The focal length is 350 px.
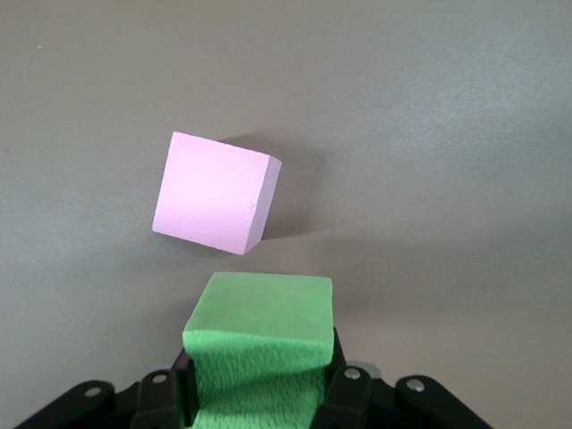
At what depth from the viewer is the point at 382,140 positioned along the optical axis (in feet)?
0.802

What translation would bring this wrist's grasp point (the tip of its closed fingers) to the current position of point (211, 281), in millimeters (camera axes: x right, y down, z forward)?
(-26, -29, 0)

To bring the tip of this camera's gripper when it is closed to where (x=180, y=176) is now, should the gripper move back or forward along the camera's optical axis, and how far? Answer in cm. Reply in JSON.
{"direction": "forward", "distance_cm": 3.6}

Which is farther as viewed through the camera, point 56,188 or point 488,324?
point 56,188

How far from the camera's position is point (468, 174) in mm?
240

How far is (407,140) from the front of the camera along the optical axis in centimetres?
24.3

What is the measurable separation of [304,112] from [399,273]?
0.136 m

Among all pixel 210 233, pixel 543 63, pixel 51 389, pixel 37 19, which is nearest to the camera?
pixel 210 233

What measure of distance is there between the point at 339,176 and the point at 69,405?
0.655 ft

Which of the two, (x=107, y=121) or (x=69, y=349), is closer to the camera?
(x=107, y=121)

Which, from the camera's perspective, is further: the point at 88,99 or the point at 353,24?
the point at 88,99

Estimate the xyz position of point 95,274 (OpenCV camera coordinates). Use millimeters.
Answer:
(-157, 48, 279)

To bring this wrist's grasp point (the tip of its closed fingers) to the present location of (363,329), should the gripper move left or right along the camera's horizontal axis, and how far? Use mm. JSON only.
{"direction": "right", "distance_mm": 67}

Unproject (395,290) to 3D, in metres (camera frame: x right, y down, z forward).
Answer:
(0.079, 0.055, 0.253)

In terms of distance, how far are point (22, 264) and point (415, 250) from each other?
315 mm

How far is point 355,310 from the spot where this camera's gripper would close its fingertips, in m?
0.112

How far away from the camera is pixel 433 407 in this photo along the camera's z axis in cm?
9.6

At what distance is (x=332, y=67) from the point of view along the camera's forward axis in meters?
0.244

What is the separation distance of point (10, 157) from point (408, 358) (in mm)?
351

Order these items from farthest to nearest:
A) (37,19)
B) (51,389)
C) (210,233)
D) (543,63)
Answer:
(51,389) → (37,19) → (543,63) → (210,233)

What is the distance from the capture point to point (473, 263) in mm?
245

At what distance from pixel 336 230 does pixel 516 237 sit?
12.5cm

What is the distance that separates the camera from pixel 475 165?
23.9 cm

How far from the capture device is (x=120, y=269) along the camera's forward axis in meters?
0.276

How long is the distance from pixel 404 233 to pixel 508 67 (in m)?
0.132

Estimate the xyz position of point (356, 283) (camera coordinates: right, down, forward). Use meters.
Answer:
(0.050, 0.050, 0.256)

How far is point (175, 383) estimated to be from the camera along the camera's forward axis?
4.33 inches
